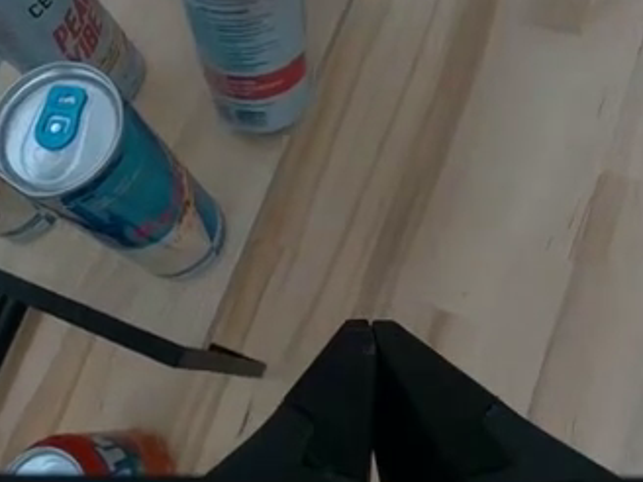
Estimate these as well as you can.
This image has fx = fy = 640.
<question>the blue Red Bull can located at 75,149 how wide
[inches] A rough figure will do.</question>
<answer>About 2 in.</answer>
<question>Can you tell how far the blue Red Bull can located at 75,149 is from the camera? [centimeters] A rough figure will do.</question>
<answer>About 22 cm.</answer>
